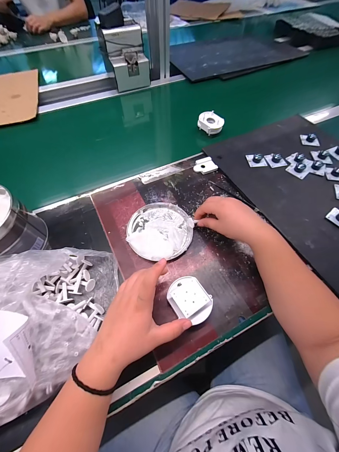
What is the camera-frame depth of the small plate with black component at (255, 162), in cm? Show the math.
Edges: (245, 155), (267, 165)
Real size parallel to the image plane ≈ 6.1 cm
Apparent size = √((267 - 245)² + (165 - 155)²) = 24 px
Focal length ≈ 190 px
Distance from the camera = focal length · real size / apparent size = 190 · 6.1 / 24 = 48.3 cm
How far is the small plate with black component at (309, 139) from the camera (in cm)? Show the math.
Edges: (300, 140), (318, 140)
Real size parallel to the image plane ≈ 5.0 cm
Apparent size = 318 - 300 = 18 px
Distance from the camera = focal length · real size / apparent size = 190 · 5.0 / 18 = 52.8 cm
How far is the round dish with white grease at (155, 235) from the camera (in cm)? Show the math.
Edges: (126, 231), (193, 231)
Real size parallel to the image plane ≈ 13.5 cm
Apparent size = 193 - 126 = 67 px
Distance from the camera = focal length · real size / apparent size = 190 · 13.5 / 67 = 38.3 cm
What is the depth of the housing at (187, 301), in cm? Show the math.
Edges: (173, 282), (206, 319)
Real size parallel to the image plane ≈ 7.6 cm
Apparent size = √((206 - 173)² + (319 - 282)²) = 50 px
Distance from the camera = focal length · real size / apparent size = 190 · 7.6 / 50 = 28.9 cm
